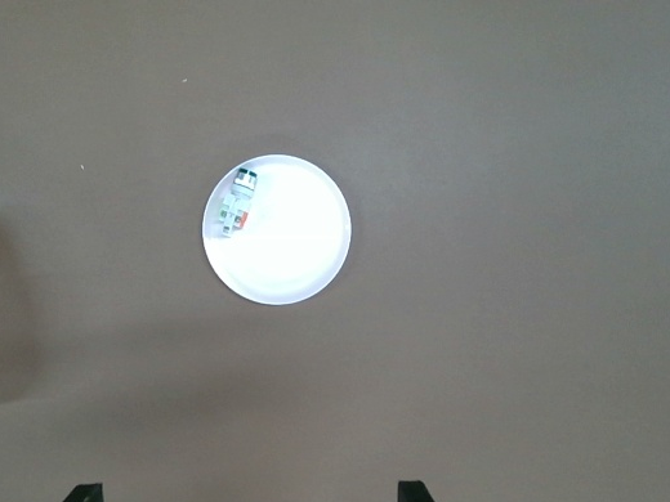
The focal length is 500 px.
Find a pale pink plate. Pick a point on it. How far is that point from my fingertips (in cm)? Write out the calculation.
Where the fingertips would meet: pixel (251, 492), depth ≈ 16.4 cm
Pale pink plate: pixel (300, 264), depth ≈ 63.4 cm
Forward = object depth - fingertip depth = 63.4 - 16.4 = 47.0 cm
Right of the fingertips ≈ 3.2 cm
Down from the fingertips ≈ -11.9 cm
Distance = √(forward² + right² + down²) = √(47.0² + 3.2² + (-11.9)²) = 48.6 cm
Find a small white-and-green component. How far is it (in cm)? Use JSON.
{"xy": [236, 205], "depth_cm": 59.9}
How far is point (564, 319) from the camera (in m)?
0.649
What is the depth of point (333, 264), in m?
0.630
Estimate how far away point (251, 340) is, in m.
0.656
